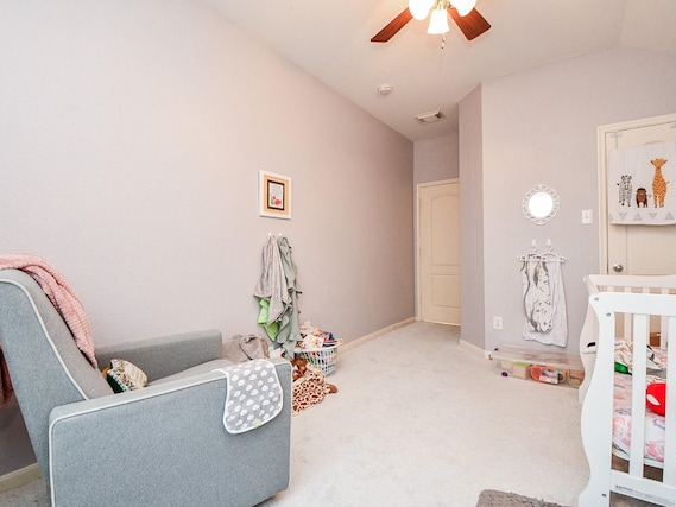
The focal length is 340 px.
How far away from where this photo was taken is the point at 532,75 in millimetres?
3109

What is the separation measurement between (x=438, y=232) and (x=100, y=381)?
4.41 metres

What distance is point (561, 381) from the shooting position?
2623mm

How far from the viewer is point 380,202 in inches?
166

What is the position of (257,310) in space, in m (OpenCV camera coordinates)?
(-0.62, 0.43, 2.55)

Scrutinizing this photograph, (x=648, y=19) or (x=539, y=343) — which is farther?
(x=539, y=343)

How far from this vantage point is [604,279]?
2155mm

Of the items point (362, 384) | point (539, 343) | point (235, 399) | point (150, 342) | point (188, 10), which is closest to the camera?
point (235, 399)

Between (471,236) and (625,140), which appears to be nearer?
(625,140)

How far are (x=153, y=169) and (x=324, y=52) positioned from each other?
173 cm

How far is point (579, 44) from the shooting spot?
9.04 ft

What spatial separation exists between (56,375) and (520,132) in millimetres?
3624

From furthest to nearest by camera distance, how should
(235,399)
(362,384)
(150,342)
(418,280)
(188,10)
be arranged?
(418,280), (362,384), (188,10), (150,342), (235,399)

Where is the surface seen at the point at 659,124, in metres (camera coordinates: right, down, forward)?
(2.42, -0.97, 2.66)

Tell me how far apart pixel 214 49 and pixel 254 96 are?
1.33 ft

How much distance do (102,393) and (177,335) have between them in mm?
827

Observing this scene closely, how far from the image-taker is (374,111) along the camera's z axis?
155 inches

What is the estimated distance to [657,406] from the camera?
1193mm

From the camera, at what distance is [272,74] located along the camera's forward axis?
270 cm

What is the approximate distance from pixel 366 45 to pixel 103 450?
2.95m

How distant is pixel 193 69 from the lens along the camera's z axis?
2.12m

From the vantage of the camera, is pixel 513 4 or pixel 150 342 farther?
pixel 513 4

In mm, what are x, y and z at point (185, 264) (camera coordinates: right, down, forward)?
(-953, 67, 2071)
